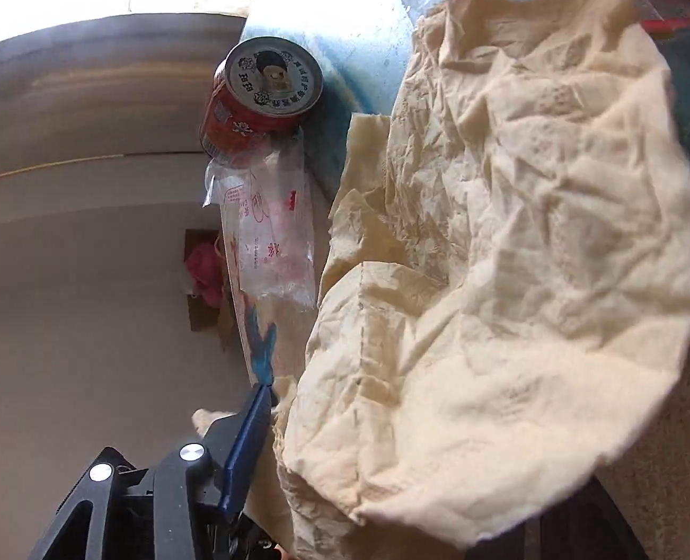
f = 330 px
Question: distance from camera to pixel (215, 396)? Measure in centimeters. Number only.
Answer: 150.2

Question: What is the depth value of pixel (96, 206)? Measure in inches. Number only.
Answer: 40.6

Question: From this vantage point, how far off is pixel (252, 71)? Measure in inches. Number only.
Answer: 6.3

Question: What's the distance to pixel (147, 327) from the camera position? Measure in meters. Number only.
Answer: 1.435

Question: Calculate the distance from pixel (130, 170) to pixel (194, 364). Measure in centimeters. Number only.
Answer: 99.9

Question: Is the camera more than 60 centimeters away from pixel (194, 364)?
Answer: Yes.

